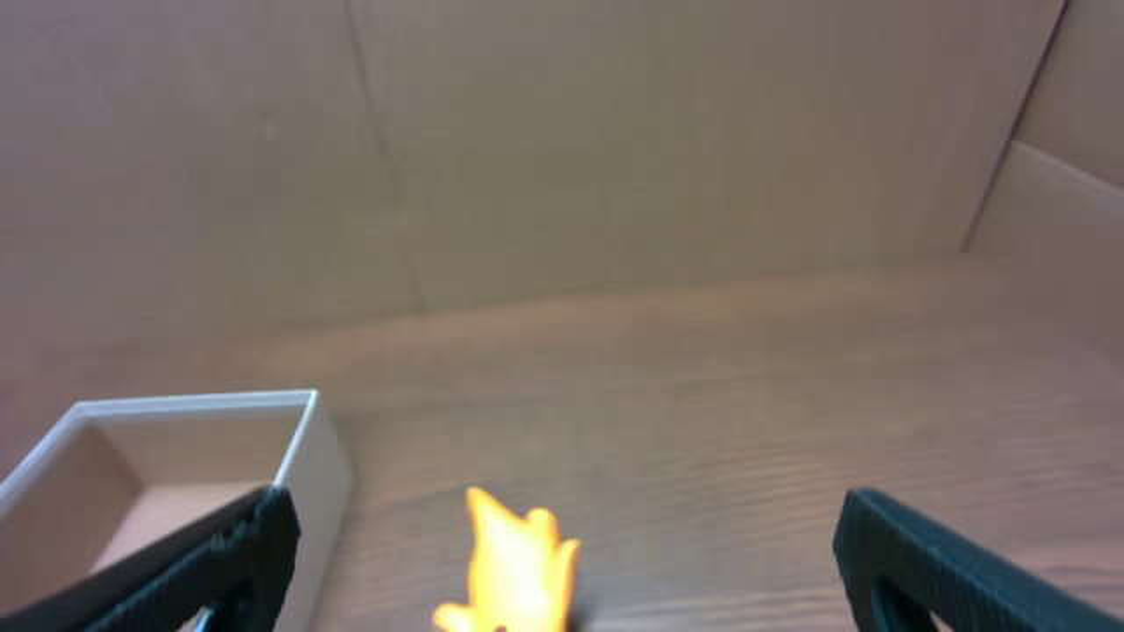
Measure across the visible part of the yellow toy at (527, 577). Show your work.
Actual size ~ 6.7 cm
Endpoints: (471, 562), (573, 590)
Size in the image = sqrt((573 - 471)**2 + (590 - 562)**2) = 106 px
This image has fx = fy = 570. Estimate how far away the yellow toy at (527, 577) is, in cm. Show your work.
Distance from the camera = focal length * actual size / size in the image = 570 * 6.7 / 106 = 36.0 cm
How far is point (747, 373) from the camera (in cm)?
55.3
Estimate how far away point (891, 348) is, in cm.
56.6
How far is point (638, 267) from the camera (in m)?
0.666
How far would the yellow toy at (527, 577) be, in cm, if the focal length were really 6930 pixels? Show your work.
Distance from the camera = focal length * actual size / size in the image = 6930 * 6.7 / 106 = 438.0 cm
